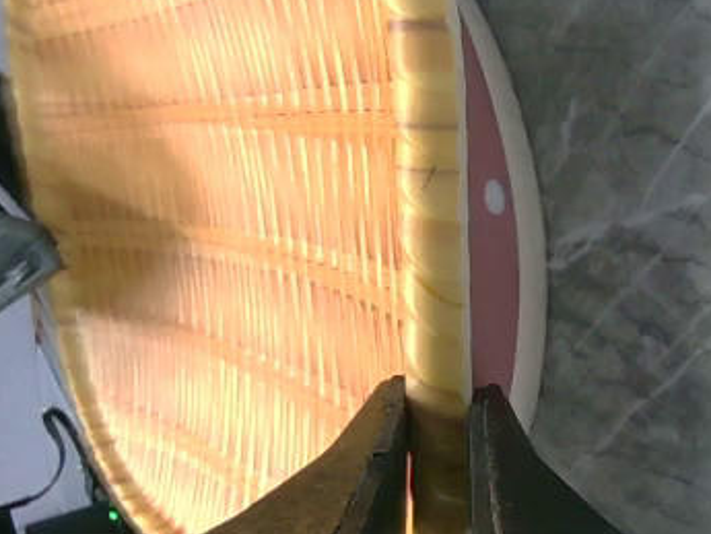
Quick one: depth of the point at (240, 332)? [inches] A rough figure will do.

Approx. 9 inches

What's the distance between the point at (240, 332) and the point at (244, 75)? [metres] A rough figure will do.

Approx. 0.07 metres

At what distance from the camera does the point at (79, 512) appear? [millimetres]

Approx. 560 millimetres

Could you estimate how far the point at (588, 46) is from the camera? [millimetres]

Approx. 156 millimetres

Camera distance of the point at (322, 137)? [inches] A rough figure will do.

Approx. 7 inches

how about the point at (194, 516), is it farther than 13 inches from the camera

Nope

